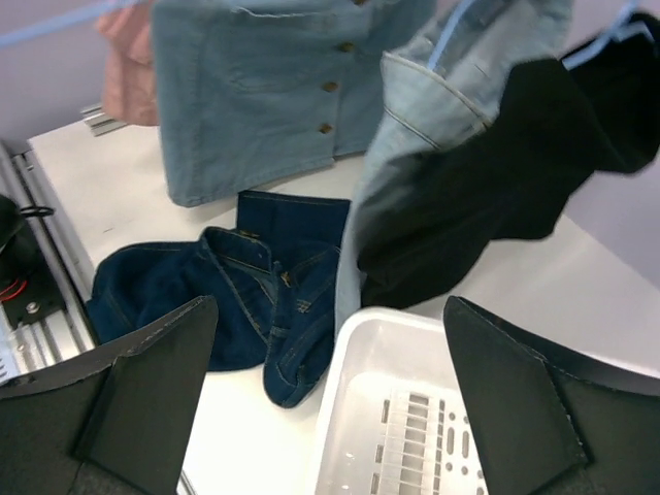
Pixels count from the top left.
Work out how far the spot at pixel x=334, y=75 is from the camera's viewpoint.
57.8 cm
Estimate the distance from the camera to the spot at pixel x=266, y=157.
64.7 cm
How far away does the spot at pixel x=282, y=66 sit from the point where this was shot?
52.1 cm
How far into the scene is the spot at pixel x=459, y=156, counting from the camera?
26.4 cm
